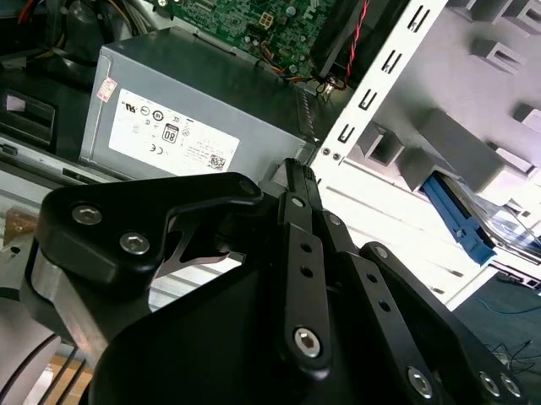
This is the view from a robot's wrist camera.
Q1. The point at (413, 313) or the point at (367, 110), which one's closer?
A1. The point at (413, 313).

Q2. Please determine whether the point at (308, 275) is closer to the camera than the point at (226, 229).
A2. Yes.

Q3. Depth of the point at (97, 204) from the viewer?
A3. 8.0 cm.

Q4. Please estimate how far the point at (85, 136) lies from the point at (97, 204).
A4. 16.2 cm.

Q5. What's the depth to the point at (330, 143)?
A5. 19.6 cm.

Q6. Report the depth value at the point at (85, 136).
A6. 21.6 cm.

